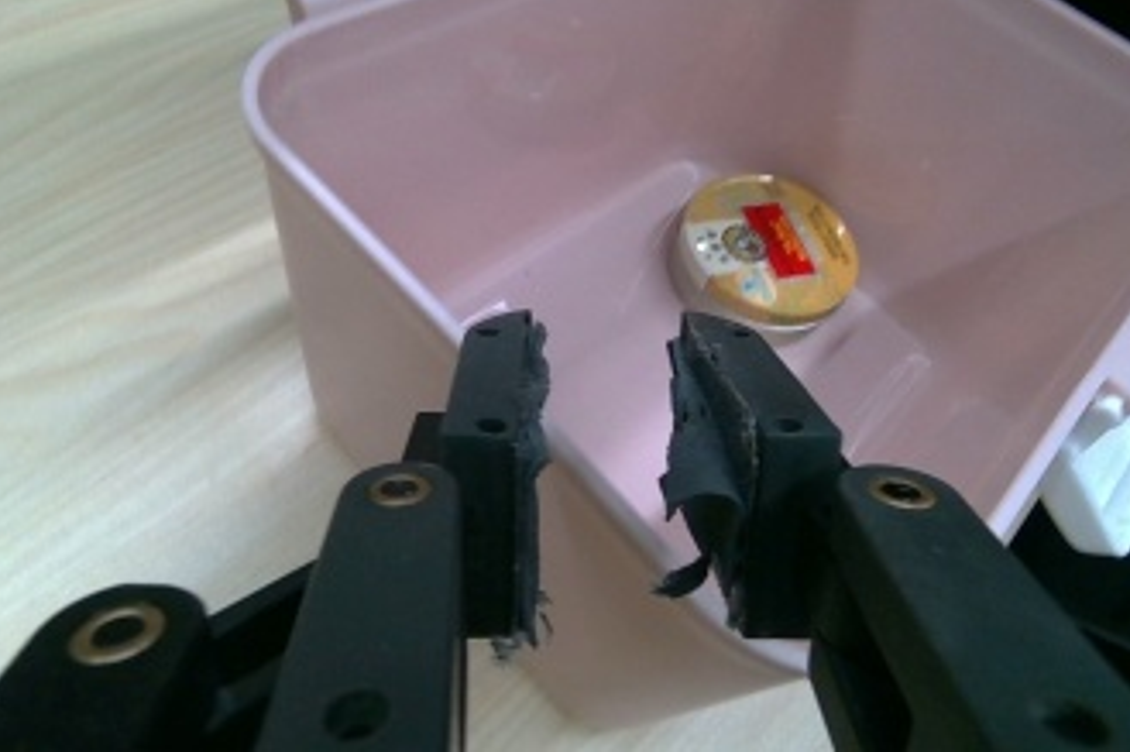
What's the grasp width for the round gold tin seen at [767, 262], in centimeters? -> 7.3 cm.
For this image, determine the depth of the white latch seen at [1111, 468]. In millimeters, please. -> 156 mm.
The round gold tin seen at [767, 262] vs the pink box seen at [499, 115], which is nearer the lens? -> The pink box.
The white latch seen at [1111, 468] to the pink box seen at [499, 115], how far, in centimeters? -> 17.7 cm.
